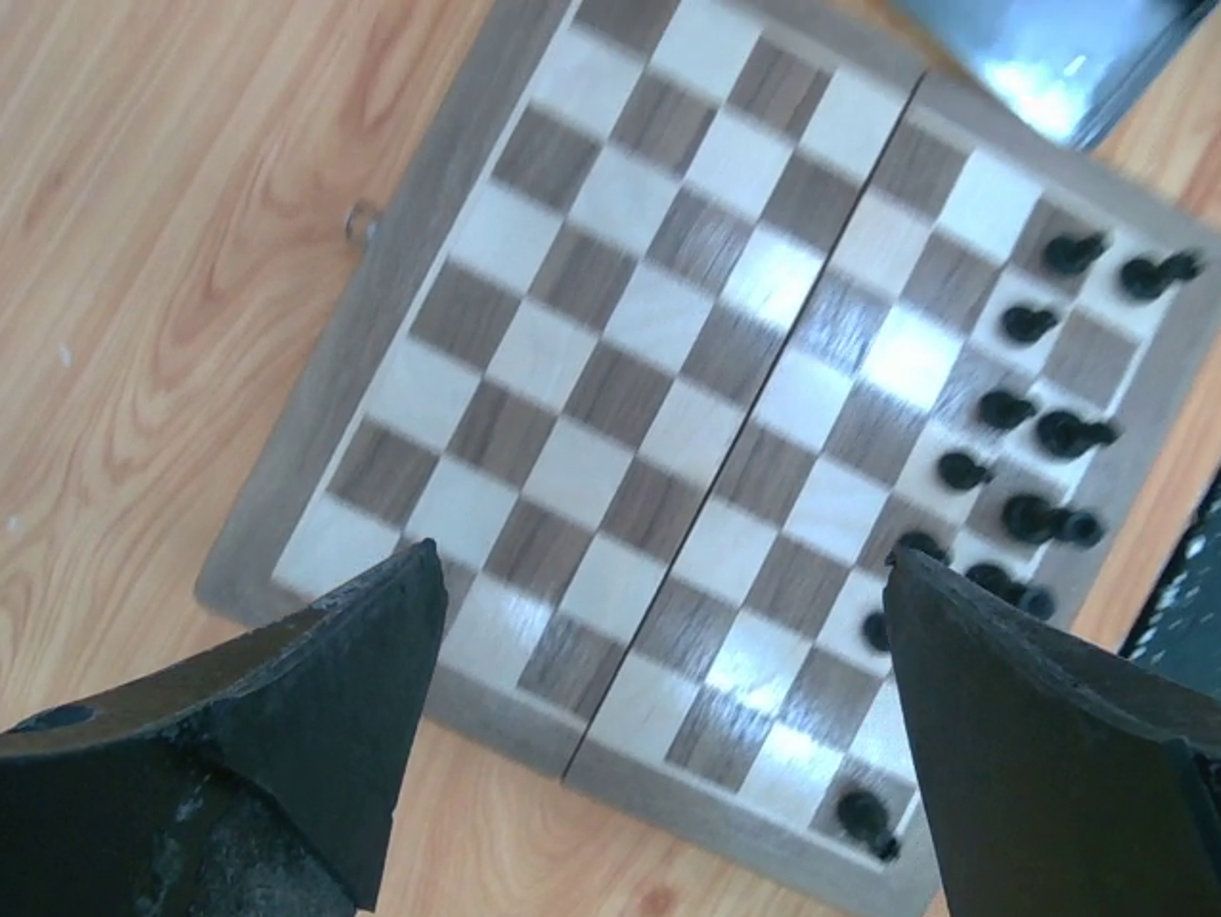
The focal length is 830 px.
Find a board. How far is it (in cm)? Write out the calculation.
Location: (642, 391)
Endpoints: (548, 772), (908, 53)
Apparent size = √((908 - 548)² + (772 - 53)²) = 804 px
Real size ≈ 28.6 cm
Depth = focal length · real size / apparent size = 830 · 28.6 / 804 = 29.5 cm
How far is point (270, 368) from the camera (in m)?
0.306
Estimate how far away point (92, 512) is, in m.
0.302
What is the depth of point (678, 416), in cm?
29.2
